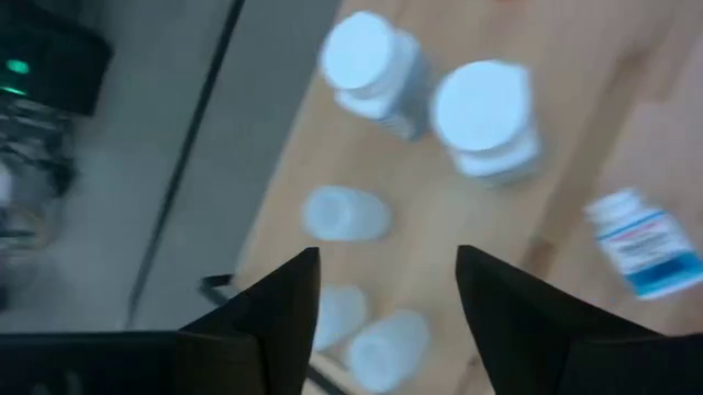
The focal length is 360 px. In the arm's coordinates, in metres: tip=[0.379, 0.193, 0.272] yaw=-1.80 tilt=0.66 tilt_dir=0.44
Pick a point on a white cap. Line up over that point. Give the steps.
White cap: pixel (481, 102)
Going straight down, the gripper lands at: (461, 258)
Error right in the picture: about 0.026 m
Error up in the picture: about 0.065 m
Picture right, in the arm's axes = (cos(yaw), sin(yaw)) = (cos(-1.80), sin(-1.80)) = (-0.227, -0.974)
Picture up, in the arm's axes = (-sin(yaw), cos(yaw)) = (0.974, -0.227)
Move = error right * picture right + error up * picture up = 0.026 * (-0.227, -0.974) + 0.065 * (0.974, -0.227) = (0.057, -0.040) m
Goal = tip + move = (0.379, 0.193) + (0.057, -0.040) = (0.436, 0.153) m
Length of the move = sqrt(0.057^2 + (-0.040)^2) = 0.070 m
Lined up already (within 0.02 m)? 0.070 >= 0.02, so no
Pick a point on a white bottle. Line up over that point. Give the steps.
White bottle: pixel (375, 66)
Going straight down, the gripper lands at: (461, 258)
Error right in the picture: about -0.020 m
Error up in the picture: about 0.092 m
Picture right, in the arm's axes = (cos(yaw), sin(yaw)) = (cos(-1.80), sin(-1.80)) = (-0.227, -0.974)
Picture up, in the arm's axes = (-sin(yaw), cos(yaw)) = (0.974, -0.227)
Move = error right * picture right + error up * picture up = -0.020 * (-0.227, -0.974) + 0.092 * (0.974, -0.227) = (0.094, -0.001) m
Goal = tip + move = (0.379, 0.193) + (0.094, -0.001) = (0.473, 0.192) m
Length of the move = sqrt(0.094^2 + (-0.001)^2) = 0.094 m
Lined up already (within 0.02 m)? 0.094 >= 0.02, so no
